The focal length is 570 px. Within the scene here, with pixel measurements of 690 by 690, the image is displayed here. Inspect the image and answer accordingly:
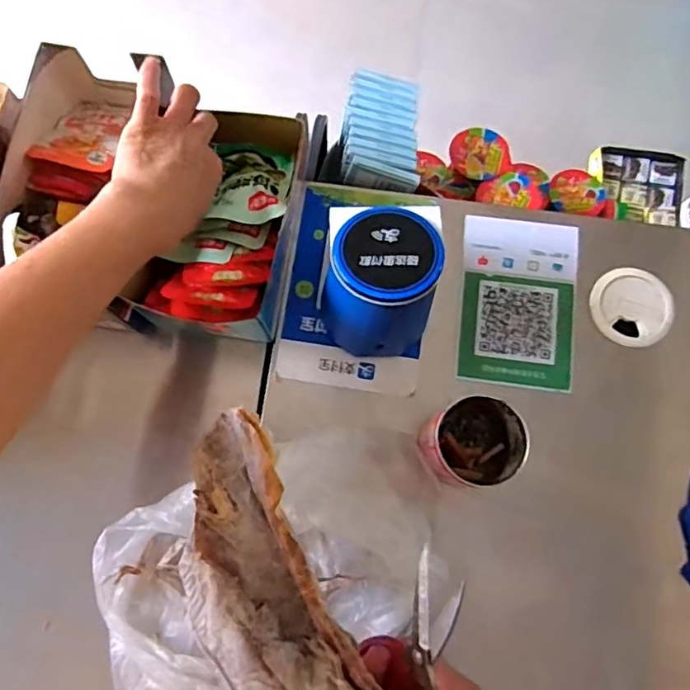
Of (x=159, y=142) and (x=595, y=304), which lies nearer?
(x=159, y=142)

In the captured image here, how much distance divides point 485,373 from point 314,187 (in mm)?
223

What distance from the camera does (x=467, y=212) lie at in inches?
20.30

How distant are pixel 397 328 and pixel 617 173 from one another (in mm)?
409

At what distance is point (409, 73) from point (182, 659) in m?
1.384

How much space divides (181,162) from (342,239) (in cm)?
12.6

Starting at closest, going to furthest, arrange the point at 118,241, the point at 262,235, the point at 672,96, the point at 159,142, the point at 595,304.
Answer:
the point at 118,241 < the point at 159,142 < the point at 262,235 < the point at 595,304 < the point at 672,96

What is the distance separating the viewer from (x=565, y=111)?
4.609 feet

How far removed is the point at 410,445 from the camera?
0.456m

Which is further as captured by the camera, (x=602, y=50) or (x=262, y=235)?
(x=602, y=50)

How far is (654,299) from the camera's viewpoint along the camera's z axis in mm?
504

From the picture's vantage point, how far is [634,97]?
2.157m

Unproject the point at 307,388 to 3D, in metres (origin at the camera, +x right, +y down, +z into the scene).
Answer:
(-0.032, 0.036, 0.479)

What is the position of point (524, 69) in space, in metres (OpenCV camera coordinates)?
(0.434, -0.670, 1.423)

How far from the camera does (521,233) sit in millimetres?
516

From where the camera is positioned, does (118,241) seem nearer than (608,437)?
Yes

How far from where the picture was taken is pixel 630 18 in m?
2.070

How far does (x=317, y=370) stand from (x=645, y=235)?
318 millimetres

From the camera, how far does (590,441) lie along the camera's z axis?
496mm

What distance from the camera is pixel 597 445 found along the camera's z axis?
498 mm

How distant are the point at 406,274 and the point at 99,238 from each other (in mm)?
191

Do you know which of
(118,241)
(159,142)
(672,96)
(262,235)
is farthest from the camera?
(672,96)

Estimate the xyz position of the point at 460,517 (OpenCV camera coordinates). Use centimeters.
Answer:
(8.9, 13.4, 45.1)
